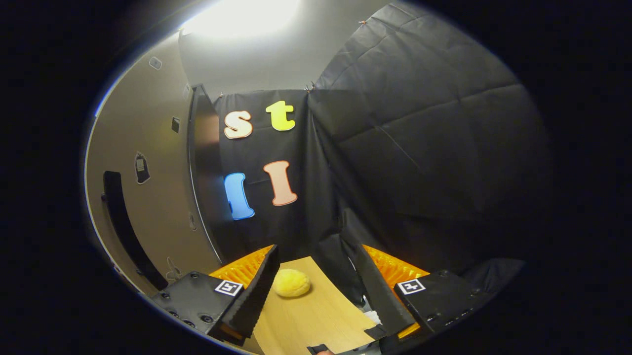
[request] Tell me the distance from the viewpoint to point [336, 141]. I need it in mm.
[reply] 785 millimetres
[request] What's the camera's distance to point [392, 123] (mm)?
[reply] 432 millimetres
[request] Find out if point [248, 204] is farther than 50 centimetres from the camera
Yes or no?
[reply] yes
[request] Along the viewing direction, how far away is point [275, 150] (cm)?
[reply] 95.2 centimetres
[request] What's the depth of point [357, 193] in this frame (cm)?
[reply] 79.0 centimetres
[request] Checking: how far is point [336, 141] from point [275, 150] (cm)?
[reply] 40.0 centimetres
